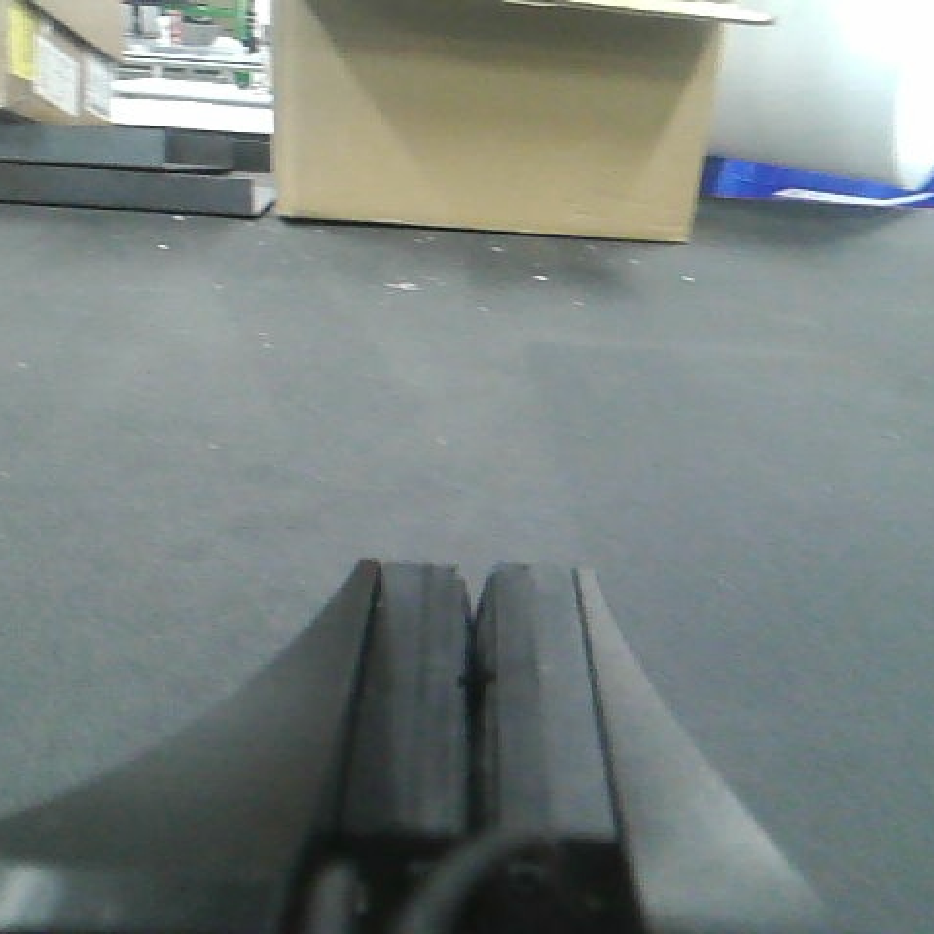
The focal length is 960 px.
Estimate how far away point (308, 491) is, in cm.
44.8
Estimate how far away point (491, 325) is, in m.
0.716
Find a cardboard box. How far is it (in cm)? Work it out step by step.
Location: (483, 115)
Opposite edges: (277, 120), (709, 120)
Apparent size = 709 - 277 = 432 px
Physical size: about 43.9 cm
Depth = focal length * physical size / apparent size = 960 * 43.9 / 432 = 97.6 cm
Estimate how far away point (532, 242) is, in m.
0.991
